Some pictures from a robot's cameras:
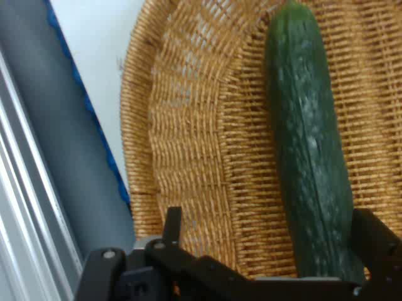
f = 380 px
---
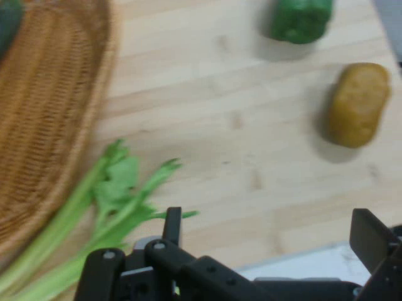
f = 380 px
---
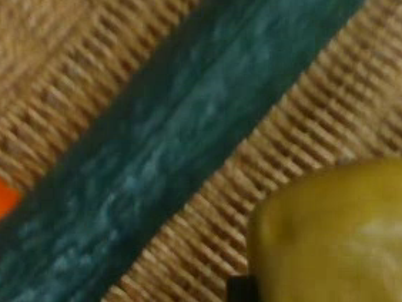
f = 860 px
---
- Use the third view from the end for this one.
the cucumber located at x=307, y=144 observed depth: 227 millimetres
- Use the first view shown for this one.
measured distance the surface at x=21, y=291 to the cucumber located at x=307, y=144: 345 millimetres
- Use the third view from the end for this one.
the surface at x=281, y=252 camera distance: 271 millimetres
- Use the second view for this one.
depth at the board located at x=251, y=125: 425 millimetres
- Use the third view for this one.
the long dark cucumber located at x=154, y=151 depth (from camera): 235 millimetres
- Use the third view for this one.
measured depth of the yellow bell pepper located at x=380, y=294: 156 millimetres
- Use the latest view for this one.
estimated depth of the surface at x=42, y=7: 301 millimetres
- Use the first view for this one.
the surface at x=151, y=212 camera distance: 259 millimetres
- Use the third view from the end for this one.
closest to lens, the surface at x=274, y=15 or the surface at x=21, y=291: the surface at x=274, y=15
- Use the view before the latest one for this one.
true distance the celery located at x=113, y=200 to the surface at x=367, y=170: 272 millimetres
